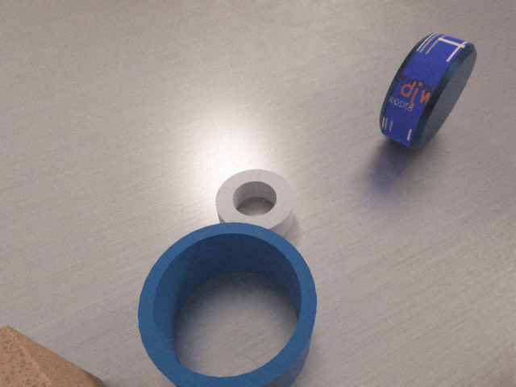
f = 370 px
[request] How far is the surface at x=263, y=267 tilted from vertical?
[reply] 0 degrees.
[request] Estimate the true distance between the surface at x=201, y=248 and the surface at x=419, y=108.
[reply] 178 mm.
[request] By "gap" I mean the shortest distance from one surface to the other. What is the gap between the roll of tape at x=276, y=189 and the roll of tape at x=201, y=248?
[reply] 13 mm.
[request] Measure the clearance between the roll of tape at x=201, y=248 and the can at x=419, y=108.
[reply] 136 mm.
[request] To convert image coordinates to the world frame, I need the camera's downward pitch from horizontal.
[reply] 51 degrees.
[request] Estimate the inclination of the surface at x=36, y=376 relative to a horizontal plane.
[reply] 1 degree.
